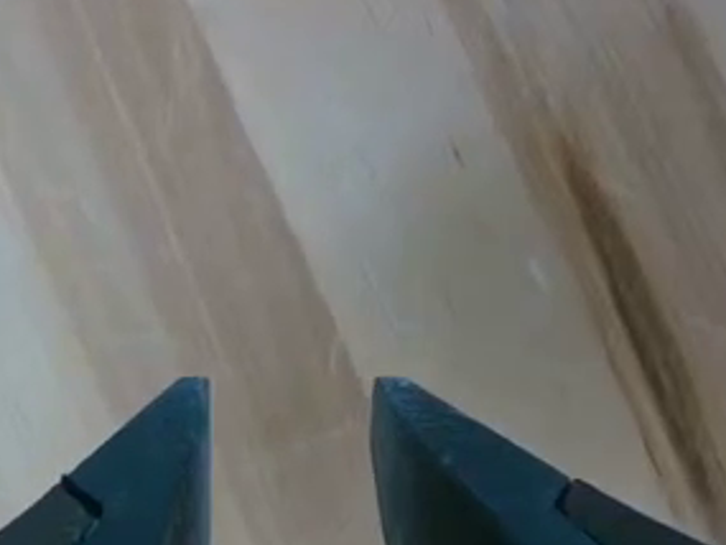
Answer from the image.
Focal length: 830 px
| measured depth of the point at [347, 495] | 13 cm |
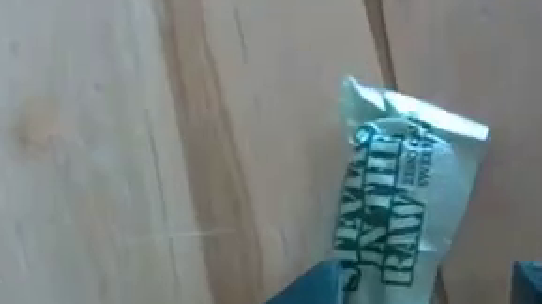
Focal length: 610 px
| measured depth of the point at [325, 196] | 12 cm |
